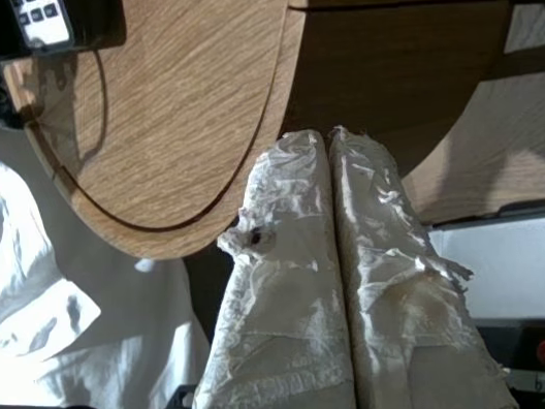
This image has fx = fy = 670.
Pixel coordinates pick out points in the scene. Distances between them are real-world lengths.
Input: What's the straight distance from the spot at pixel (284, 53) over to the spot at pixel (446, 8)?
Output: around 11.1 cm
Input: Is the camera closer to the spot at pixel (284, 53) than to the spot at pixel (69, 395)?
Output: yep
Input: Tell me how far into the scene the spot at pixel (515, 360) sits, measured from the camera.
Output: around 64.5 cm
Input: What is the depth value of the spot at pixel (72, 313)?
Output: around 78.8 cm
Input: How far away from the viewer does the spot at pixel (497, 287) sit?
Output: around 67.4 cm
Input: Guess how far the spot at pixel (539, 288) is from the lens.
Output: around 62.8 cm
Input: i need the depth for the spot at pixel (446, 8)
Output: around 34.7 cm
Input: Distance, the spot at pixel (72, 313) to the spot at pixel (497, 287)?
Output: around 48.0 cm
